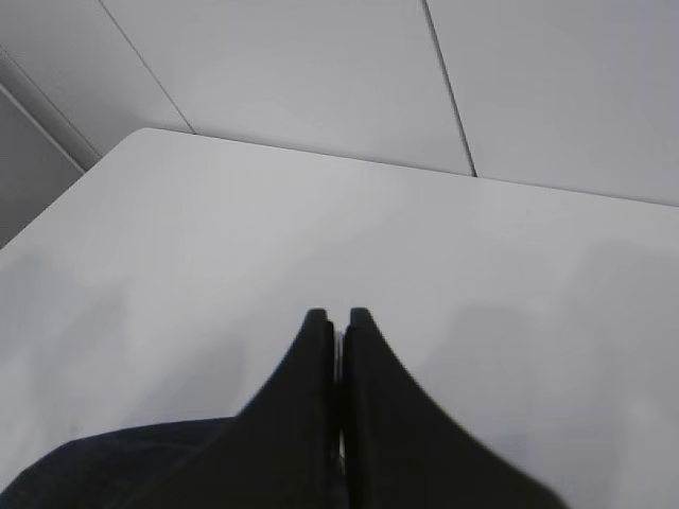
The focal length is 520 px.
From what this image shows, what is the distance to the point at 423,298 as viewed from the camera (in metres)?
0.351

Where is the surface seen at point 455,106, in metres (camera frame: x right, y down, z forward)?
(0.077, -0.088, 0.355)

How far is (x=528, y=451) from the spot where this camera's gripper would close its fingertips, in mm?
189

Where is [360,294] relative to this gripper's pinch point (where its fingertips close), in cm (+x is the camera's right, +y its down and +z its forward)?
(1.4, 1.7, 25.5)

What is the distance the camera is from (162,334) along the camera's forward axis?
43.3 cm

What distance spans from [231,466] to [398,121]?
0.363 m

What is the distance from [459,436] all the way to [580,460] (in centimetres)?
21.9

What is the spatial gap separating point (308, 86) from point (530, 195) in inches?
7.82

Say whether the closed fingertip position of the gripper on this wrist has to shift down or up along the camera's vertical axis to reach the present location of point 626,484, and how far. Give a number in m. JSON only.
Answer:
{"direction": "down", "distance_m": 0.087}

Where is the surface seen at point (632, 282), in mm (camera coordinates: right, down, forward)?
(165, 27, 297)

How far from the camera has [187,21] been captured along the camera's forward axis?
46.0cm

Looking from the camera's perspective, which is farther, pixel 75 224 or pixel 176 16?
pixel 75 224

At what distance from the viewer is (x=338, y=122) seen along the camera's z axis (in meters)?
0.451

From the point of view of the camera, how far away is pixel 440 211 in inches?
15.62

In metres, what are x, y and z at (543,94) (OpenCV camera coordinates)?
(0.119, -0.083, 0.308)

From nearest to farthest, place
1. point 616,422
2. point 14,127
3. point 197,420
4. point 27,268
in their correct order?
1. point 616,422
2. point 197,420
3. point 27,268
4. point 14,127

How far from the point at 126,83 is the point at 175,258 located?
26.6 cm

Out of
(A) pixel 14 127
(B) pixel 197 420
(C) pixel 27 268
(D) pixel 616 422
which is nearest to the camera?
(D) pixel 616 422

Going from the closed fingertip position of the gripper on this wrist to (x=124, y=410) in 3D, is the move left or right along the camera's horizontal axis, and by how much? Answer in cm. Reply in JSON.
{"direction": "left", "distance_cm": 16.1}

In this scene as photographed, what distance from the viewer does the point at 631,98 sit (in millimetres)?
276

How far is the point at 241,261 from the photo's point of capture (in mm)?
457

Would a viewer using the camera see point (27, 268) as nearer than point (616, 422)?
No

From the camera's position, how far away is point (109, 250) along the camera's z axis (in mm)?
559

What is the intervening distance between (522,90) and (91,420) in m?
0.383

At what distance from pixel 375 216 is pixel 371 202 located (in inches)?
0.75

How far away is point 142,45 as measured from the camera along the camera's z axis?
1.776 feet
